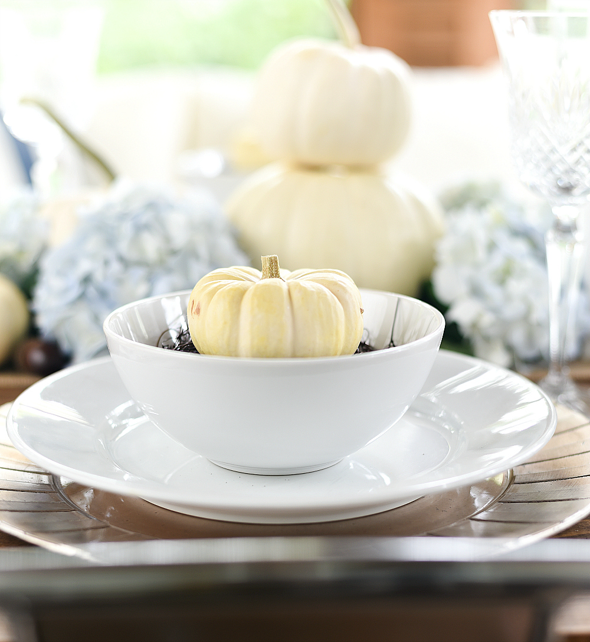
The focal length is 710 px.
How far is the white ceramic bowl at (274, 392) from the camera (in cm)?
34.5
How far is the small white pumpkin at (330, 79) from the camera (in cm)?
83.8
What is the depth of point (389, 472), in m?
0.385
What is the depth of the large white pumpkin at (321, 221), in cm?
83.4
